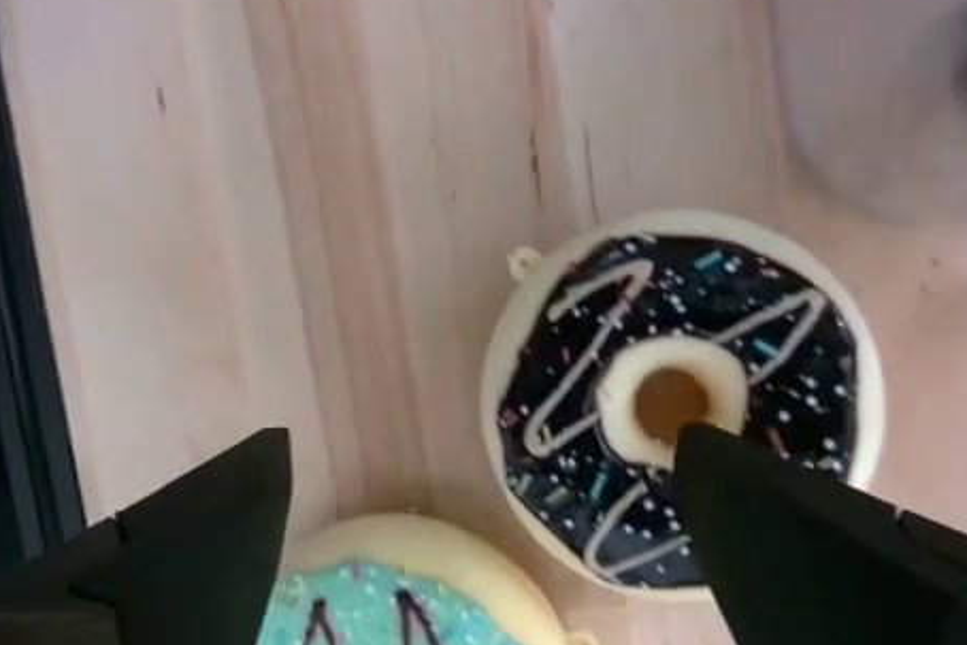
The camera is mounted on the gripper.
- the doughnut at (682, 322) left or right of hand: right
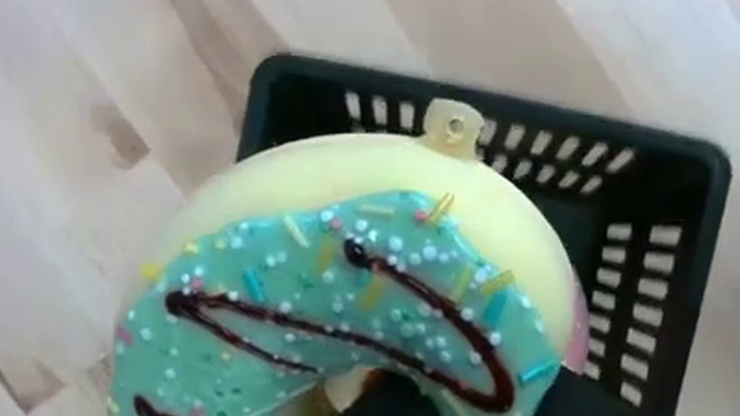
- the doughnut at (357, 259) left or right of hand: left
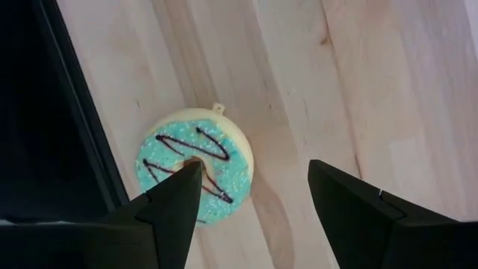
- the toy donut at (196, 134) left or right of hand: left
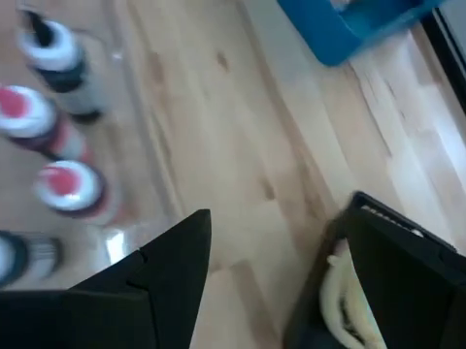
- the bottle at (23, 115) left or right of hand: left
